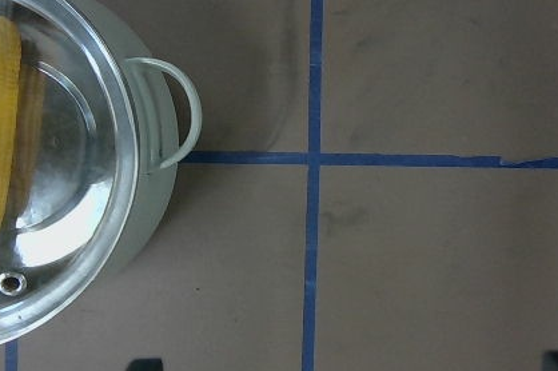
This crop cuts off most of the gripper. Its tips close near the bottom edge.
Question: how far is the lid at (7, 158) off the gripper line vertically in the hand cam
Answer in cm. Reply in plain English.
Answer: The lid at (7, 158) is 2.3 centimetres up.

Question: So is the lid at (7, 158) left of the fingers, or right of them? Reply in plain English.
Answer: The answer is left.

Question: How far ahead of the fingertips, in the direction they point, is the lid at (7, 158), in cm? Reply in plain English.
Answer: About 24.7 centimetres, forward only.

